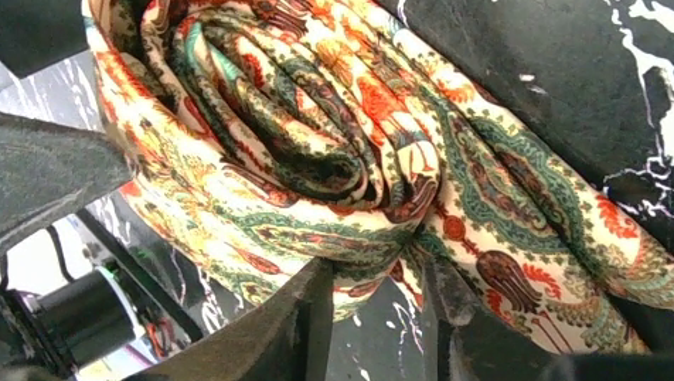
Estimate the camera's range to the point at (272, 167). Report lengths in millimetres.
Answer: Roughly 145mm.
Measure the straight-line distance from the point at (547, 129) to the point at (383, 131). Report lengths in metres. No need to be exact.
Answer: Around 0.04m.
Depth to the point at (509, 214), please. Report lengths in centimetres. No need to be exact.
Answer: The camera is 13cm from the point at (509, 214).
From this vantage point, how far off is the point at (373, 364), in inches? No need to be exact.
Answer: Looks like 9in.
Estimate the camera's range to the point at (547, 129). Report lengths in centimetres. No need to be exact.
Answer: Close to 12cm.
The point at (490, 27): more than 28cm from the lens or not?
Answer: No.
